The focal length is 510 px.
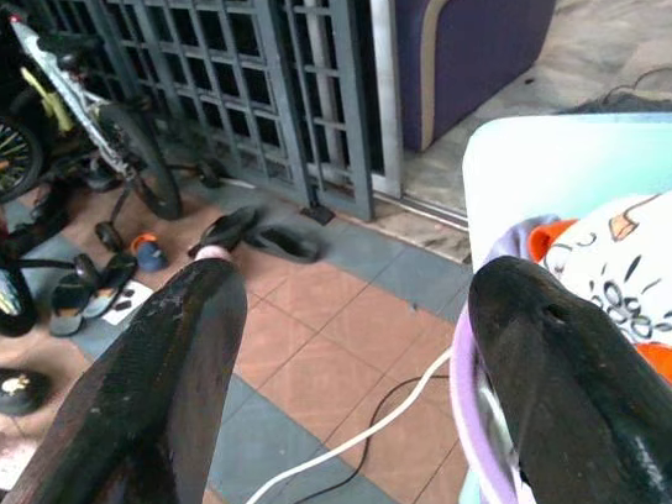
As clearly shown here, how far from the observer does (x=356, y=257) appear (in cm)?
121.8

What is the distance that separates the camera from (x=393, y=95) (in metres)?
1.189

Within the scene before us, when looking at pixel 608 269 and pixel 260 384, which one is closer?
pixel 608 269

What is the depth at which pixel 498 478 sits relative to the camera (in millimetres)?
274

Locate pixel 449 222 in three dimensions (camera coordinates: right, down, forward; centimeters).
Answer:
(27.7, -7.1, 124.0)

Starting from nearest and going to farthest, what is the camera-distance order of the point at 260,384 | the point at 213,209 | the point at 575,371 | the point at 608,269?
the point at 575,371 → the point at 608,269 → the point at 260,384 → the point at 213,209

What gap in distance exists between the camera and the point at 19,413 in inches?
39.22

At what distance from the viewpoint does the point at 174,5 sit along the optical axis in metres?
1.271

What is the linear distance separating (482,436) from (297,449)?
679 millimetres

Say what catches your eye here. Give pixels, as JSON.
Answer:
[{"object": "bicycle", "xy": [12, 155]}]

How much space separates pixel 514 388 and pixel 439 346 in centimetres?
94.1

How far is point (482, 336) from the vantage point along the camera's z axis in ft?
0.334

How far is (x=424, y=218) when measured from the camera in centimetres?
128.1

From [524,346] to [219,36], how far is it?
1.344 metres

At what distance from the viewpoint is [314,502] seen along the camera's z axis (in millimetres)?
834

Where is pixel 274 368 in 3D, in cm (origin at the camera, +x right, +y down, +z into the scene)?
(-12.6, 24.0, 102.5)

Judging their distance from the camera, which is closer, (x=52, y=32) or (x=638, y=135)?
(x=638, y=135)

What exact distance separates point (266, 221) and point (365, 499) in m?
0.780
